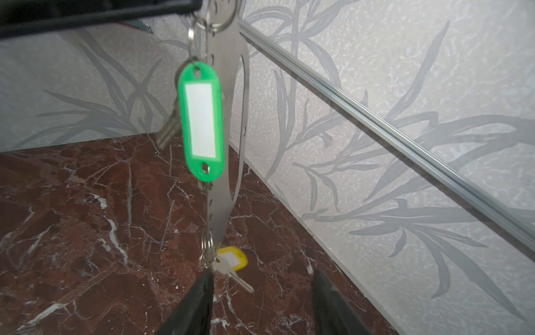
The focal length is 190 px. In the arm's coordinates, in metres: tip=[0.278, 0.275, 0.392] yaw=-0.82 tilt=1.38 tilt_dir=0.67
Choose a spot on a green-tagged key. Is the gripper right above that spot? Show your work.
Green-tagged key: pixel (201, 122)
Going straight down, the gripper lands: below the picture
Gap right in the picture ≈ -0.045 m
Gap up in the picture ≈ 0.032 m
Picture right, in the arm's axes = (cos(yaw), sin(yaw)) = (cos(-0.82), sin(-0.82)) = (0.682, -0.731)
Picture up, in the arm's axes = (-sin(yaw), cos(yaw)) = (0.731, 0.682)
Move = gap right · picture right + gap up · picture up = -0.045 · (0.682, -0.731) + 0.032 · (0.731, 0.682) = (-0.007, 0.055) m
Goal = tip + move = (0.278, 0.275) + (-0.007, 0.055) = (0.271, 0.330) m
Distance to move = √((-0.007)² + 0.055²) = 0.055 m
Lined up (within 0.02 m)? 0.055 ≥ 0.02, so no
